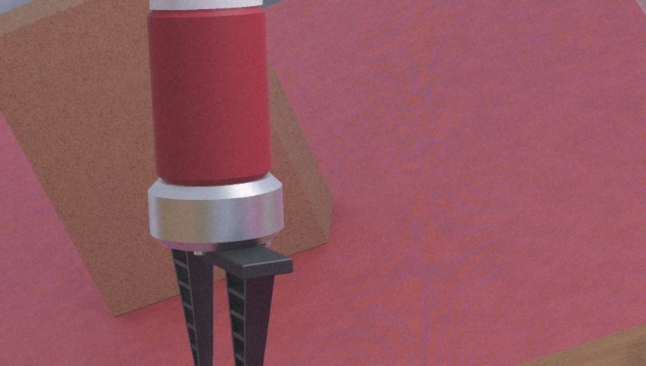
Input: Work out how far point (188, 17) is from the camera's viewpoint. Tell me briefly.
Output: It's about 0.56 metres away.
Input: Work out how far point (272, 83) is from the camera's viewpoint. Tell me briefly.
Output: It's about 3.26 metres away.
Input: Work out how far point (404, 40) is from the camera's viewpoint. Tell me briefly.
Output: It's about 4.38 metres away.
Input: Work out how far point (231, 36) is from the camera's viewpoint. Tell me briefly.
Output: It's about 0.56 metres away.
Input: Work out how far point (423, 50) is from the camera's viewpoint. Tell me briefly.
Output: It's about 4.21 metres away.
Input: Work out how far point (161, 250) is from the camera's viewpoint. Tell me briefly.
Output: It's about 3.28 metres away.
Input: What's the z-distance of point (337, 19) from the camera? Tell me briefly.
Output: It's 4.90 metres away.
